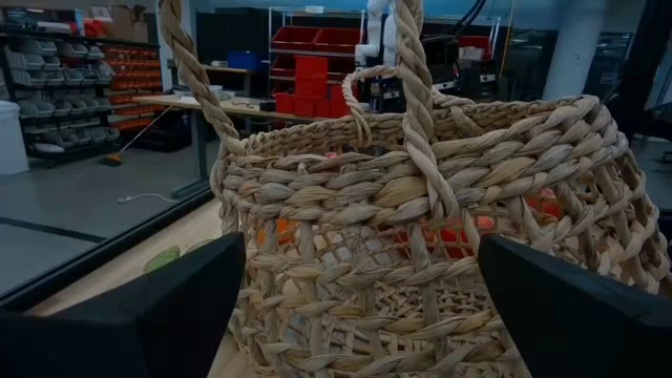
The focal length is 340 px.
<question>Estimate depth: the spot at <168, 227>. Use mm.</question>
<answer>approximately 516 mm</answer>
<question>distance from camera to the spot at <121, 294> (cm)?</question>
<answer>approximately 6.3 cm</answer>
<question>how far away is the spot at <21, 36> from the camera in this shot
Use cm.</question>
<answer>approximately 290.3 cm</answer>
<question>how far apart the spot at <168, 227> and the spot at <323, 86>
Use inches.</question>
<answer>approximately 67.4 in</answer>
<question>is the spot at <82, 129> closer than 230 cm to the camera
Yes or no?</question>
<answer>no</answer>
